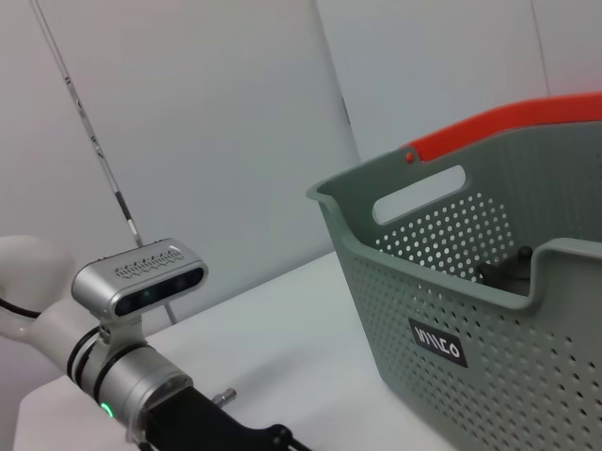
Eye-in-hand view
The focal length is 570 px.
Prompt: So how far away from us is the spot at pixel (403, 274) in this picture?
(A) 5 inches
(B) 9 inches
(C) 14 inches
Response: C

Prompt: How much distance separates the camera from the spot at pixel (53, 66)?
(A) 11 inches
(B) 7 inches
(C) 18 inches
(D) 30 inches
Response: D

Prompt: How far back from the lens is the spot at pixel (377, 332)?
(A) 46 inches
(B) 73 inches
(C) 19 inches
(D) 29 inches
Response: C

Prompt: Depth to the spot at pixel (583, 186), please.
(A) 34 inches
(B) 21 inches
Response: B

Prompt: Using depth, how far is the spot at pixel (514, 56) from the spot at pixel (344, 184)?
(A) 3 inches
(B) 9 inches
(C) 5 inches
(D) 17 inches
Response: B

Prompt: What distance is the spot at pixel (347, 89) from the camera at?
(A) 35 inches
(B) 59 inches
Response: A

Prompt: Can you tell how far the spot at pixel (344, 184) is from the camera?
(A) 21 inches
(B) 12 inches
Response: A

